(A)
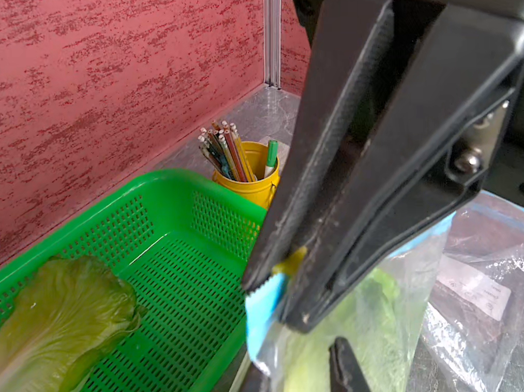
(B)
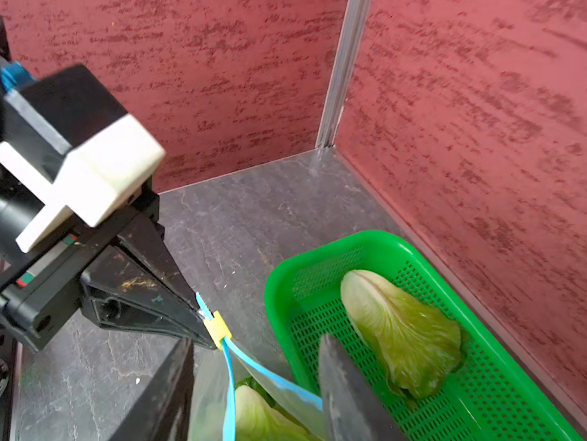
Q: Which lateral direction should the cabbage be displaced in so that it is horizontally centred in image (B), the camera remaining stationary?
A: left
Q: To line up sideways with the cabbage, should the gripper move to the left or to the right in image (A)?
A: left
